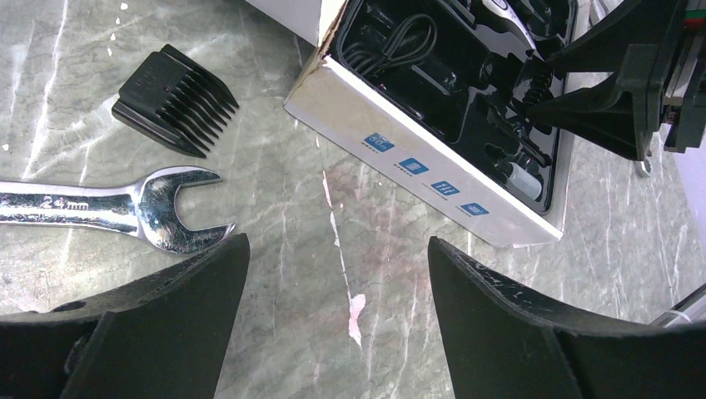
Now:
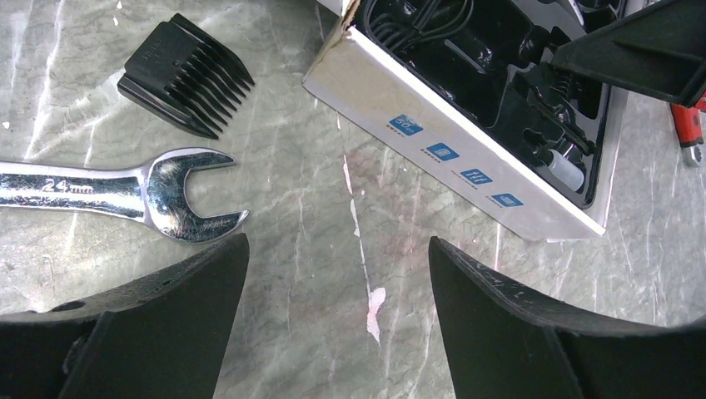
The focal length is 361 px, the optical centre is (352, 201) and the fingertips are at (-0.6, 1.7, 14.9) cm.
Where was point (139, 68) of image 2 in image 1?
[132, 93]
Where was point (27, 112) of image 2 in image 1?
[26, 135]
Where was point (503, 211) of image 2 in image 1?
[472, 220]
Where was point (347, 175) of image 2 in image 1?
[327, 190]
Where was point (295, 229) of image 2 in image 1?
[278, 240]
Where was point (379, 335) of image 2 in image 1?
[360, 339]
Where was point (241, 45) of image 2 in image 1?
[226, 72]
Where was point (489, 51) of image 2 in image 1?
[454, 74]
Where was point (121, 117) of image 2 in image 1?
[114, 139]
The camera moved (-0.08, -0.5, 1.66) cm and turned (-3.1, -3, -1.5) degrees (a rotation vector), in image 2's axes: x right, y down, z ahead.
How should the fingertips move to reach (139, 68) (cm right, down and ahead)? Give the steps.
Same point in image 1: (132, 93)
Lens distortion: small
Without the rotation = (132, 93) rotated by (3.1, 3, 1.5) degrees = (157, 69)
Shift in x = 157 - 139 = 18 px
Pixels from centre = 157 - 352 = -195 px
Depth = (focal length * move right - pixels from centre * move ahead) / shift = (361 * (-0.08) - (-195) * 1.66) / 18 = (-28.88 - (-323.7)) / 18 = 294.82 / 18 = 16.4 cm
Right of the camera ~ -9.8 cm
Down from the camera ~ -6.2 cm
From the fingertips = (right, down, depth) - fingertips = (-9.8, -6.2, 16.4) - (-0.6, 1.7, 14.9) = (-9.2, -7.9, 1.5) cm
Between the fingers? no
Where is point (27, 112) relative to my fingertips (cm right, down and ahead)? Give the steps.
Same point in image 1: (26, 135)
Lens distortion: small
Without the rotation = (26, 135) rotated by (3.1, 3, 1.5) degrees = (57, 110)
Shift in x = 57 - 27 = 30 px
Pixels from centre = 57 - 352 = -295 px
Depth = (focal length * move right - pixels from centre * move ahead) / shift = (361 * (-0.08) - (-295) * 1.66) / 30 = (-28.88 - (-489.7)) / 30 = 460.82 / 30 = 15.4 cm
Right of the camera ~ -14.0 cm
Down from the camera ~ -3.9 cm
From the fingertips = (right, down, depth) - fingertips = (-14.0, -3.9, 15.4) - (-0.6, 1.7, 14.9) = (-13.4, -5.6, 0.5) cm
Between the fingers? no
